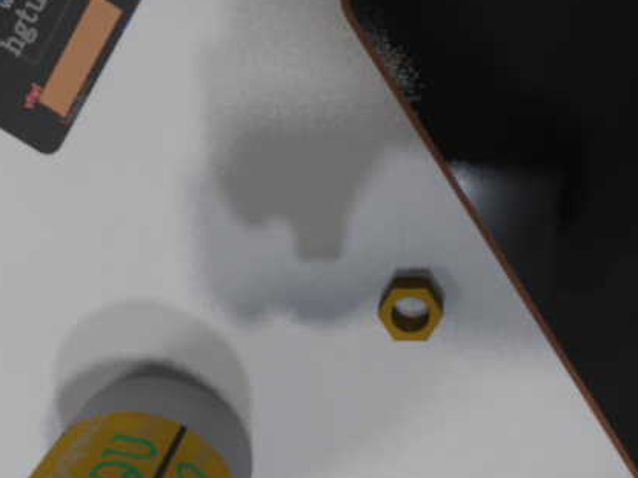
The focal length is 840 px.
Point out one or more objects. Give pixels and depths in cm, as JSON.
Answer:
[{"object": "phone", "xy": [635, 152], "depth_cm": 16.3}, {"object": "nut", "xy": [405, 325], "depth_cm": 19.0}]

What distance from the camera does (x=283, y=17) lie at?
0.565 ft

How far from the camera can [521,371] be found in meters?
0.19

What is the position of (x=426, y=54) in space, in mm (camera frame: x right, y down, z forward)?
(21, -36, 162)

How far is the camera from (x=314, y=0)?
17.0cm

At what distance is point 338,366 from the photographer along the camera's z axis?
200 mm

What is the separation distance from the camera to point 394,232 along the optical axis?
0.610 ft

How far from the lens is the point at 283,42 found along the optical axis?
17.4cm

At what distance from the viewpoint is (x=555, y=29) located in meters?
0.16

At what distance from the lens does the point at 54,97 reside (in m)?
0.18

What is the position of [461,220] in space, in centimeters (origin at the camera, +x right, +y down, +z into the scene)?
(3.2, -0.4, 18.2)
